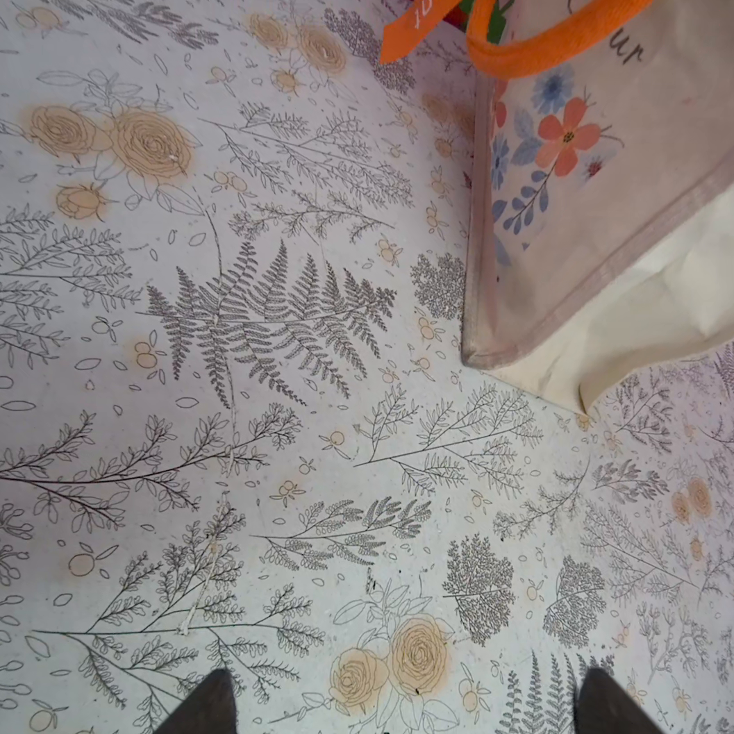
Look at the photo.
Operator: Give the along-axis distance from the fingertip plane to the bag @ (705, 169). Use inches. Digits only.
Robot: 7.5
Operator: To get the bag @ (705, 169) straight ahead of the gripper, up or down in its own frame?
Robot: up
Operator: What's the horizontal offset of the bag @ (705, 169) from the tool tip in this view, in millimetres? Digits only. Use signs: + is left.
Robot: -141
